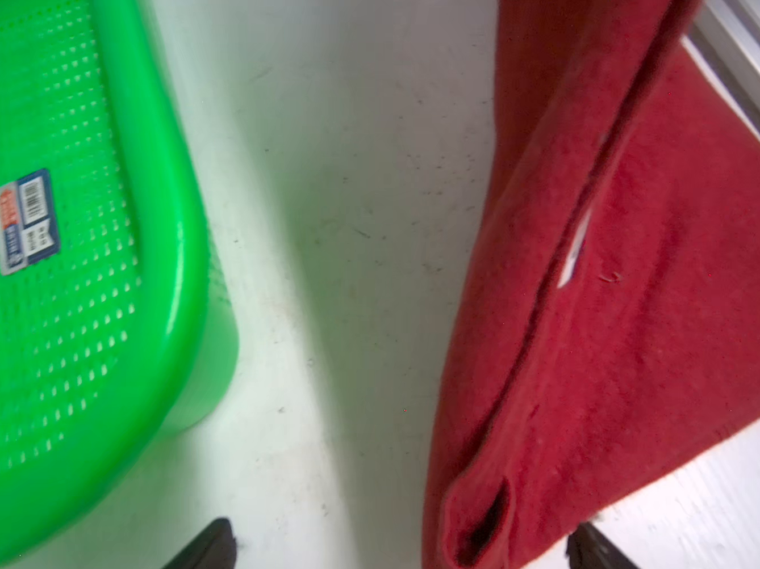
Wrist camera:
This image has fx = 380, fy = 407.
wrist-cam vertical offset from the gripper's centerline to the label (cm): 5 up
left or right from the fingertips to the label: left
jaw alignment to the basket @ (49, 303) (cm): 18 left, then 1 up
gripper advance needed to reach the label (cm): 15
